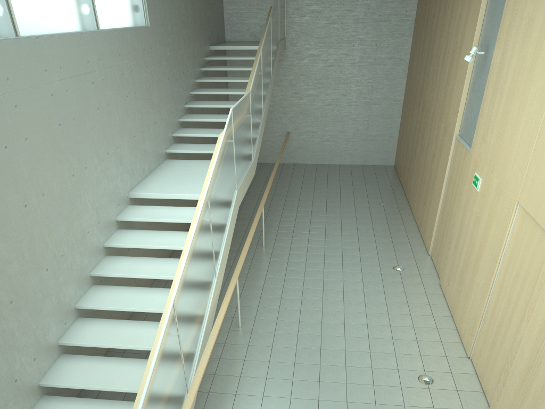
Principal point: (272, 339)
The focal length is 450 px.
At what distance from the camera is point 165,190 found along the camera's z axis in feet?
21.1

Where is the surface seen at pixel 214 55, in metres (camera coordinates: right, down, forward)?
(-1.37, -6.66, 10.60)

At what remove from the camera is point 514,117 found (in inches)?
188

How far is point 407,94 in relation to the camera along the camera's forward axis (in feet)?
37.3

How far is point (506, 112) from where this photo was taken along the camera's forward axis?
5011 millimetres

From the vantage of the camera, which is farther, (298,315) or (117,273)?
(298,315)

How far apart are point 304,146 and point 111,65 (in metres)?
8.09

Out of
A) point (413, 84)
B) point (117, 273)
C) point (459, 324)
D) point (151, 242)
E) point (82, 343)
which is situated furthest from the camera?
point (413, 84)

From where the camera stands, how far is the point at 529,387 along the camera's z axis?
13.5 feet

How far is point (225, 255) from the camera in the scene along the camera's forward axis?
564 centimetres

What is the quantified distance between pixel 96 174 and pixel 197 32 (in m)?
5.68

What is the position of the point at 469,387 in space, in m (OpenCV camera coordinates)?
(2.33, 0.57, 5.35)

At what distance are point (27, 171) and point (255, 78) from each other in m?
4.47

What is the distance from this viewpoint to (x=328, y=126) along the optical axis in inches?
494

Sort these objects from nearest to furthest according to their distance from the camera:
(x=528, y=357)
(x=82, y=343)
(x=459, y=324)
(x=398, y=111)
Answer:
(x=528, y=357) < (x=82, y=343) < (x=459, y=324) < (x=398, y=111)

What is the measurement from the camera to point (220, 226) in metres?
5.33

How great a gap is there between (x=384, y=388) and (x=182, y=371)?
2485 millimetres

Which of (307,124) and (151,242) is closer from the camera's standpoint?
(151,242)

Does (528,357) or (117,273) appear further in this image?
(117,273)

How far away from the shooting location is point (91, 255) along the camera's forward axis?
5438 mm

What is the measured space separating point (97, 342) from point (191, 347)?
3.78 ft

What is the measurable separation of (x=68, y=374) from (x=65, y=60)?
324cm

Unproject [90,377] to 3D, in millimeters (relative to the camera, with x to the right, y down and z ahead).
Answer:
(-1846, 379, 4593)
